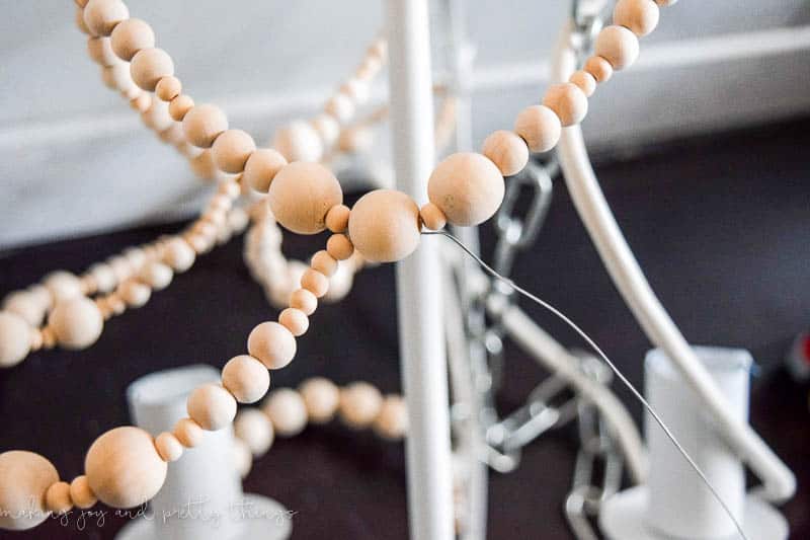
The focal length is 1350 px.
Operator: How wide is the curved white metal rod at (649, 301), for grasping purposes? Tell me briefly.
Robot: Just about 1.1 centimeters.
Operator: Determine the physical width of the wood bead garland at (125, 466). Tell me briefly.
Robot: Around 2.7 centimeters across.
Operator: For this image, determine the depth of the curved white metal rod at (649, 301). Tell me briefly.
Robot: 57.0 centimeters, roughly.
